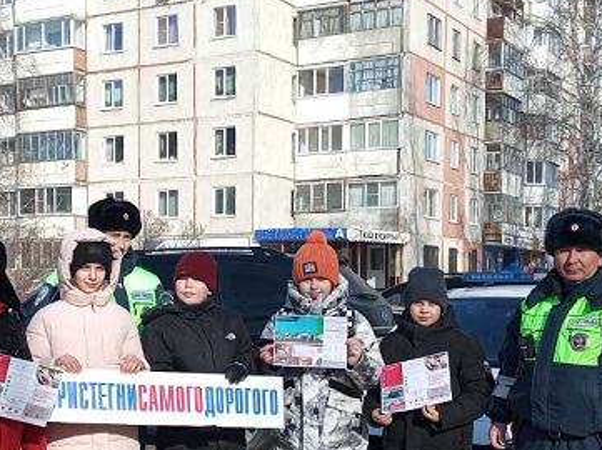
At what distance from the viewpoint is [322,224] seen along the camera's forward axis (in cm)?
4183

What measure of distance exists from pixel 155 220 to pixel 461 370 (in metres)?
34.7

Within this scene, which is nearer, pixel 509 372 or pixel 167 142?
pixel 509 372

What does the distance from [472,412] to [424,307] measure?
57 cm

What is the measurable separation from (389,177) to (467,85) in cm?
809

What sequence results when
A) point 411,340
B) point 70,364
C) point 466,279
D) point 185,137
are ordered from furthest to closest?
point 185,137, point 466,279, point 411,340, point 70,364

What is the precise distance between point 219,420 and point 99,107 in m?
40.3

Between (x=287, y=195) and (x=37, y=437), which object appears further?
(x=287, y=195)

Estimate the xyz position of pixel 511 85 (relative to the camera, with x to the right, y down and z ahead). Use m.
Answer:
(9.90, -6.52, 49.14)

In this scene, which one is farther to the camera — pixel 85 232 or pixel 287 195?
pixel 287 195

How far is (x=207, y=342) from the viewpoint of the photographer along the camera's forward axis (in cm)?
489

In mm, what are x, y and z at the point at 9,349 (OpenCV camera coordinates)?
(-1261, 533, 4167)

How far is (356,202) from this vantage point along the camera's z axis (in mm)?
41951

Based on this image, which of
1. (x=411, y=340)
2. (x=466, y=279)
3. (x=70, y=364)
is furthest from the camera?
(x=466, y=279)

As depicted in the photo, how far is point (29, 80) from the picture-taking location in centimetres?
4507

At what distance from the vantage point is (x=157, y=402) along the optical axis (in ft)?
14.9

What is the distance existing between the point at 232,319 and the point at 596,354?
1758 mm

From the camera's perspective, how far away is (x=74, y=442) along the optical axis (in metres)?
4.40

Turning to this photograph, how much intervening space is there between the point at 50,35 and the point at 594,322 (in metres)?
42.5

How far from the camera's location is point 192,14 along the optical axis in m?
42.1

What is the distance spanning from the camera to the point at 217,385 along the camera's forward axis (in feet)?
15.6

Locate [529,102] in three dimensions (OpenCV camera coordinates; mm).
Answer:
(6765, -3598, 30872)

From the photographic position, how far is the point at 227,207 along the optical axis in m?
41.3
